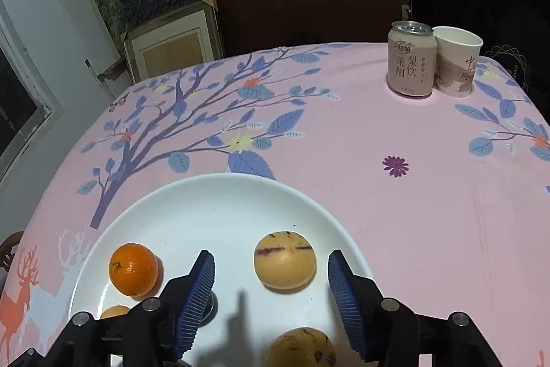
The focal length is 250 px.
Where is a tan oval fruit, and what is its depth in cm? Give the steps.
Location: (285, 259)
Edge pixels: (254, 260), (316, 260)
Size in the image = 316 - 254 = 62 px
Real size ≈ 4.1 cm
Distance from the camera = focal length × real size / size in the image = 250 × 4.1 / 62 = 16.5 cm
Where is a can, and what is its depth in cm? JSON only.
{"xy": [411, 41], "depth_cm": 22.2}
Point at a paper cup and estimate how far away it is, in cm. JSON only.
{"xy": [459, 47], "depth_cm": 20.2}
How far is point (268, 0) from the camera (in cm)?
88.8
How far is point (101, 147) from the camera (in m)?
0.385
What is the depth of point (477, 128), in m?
0.220
